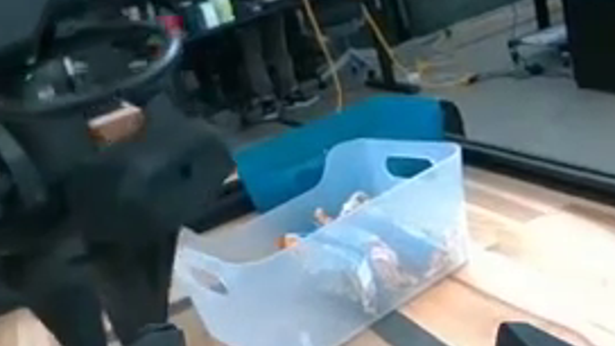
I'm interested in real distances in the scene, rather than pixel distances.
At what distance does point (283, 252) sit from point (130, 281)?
12.4 cm

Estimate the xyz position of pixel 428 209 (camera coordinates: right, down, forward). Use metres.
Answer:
(0.081, 0.025, 0.499)

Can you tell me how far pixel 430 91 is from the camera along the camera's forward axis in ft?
15.022

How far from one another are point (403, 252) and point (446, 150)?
0.092m

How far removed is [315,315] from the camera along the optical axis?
451mm

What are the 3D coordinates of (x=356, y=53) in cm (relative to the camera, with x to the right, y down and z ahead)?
(34.9, -86.0, 544.5)

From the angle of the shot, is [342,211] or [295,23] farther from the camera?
[295,23]

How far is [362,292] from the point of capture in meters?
0.472

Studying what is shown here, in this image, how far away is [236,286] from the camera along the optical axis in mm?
439

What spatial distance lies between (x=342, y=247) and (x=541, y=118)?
10.640 feet

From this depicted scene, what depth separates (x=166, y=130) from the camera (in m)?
0.300

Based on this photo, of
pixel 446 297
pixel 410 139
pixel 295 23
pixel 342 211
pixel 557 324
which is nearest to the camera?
pixel 557 324

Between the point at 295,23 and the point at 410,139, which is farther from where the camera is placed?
the point at 295,23

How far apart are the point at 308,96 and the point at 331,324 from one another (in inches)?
181.19

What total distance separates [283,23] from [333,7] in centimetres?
47.3

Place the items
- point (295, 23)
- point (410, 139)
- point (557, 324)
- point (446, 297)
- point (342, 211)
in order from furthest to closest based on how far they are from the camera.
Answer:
1. point (295, 23)
2. point (410, 139)
3. point (342, 211)
4. point (446, 297)
5. point (557, 324)

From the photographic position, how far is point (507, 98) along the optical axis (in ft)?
13.104

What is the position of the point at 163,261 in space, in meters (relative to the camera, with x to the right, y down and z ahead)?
(-0.066, 0.040, 0.333)

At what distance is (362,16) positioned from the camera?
17.424ft

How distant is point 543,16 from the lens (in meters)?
4.821

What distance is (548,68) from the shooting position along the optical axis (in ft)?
14.010

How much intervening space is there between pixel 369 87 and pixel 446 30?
1168mm
